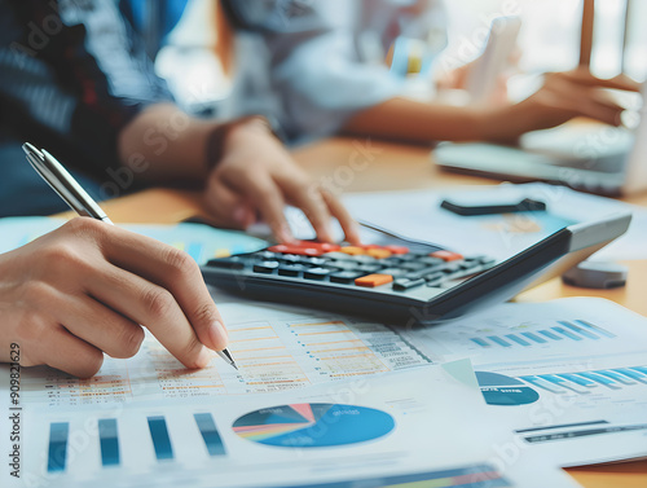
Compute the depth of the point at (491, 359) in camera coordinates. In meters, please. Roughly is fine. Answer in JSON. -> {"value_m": 0.43}
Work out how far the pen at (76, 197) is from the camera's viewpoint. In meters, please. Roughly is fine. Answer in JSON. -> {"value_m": 0.45}
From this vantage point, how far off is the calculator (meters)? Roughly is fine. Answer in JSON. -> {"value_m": 0.49}
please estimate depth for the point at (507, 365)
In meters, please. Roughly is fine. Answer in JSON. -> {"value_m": 0.43}
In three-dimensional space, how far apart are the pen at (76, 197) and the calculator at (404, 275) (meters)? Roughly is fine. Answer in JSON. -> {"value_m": 0.14}
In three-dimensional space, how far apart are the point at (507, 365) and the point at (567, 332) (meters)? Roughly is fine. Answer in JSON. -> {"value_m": 0.05}
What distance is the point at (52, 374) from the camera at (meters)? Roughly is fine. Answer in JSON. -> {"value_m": 0.41}
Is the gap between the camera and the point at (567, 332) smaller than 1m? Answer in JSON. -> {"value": true}
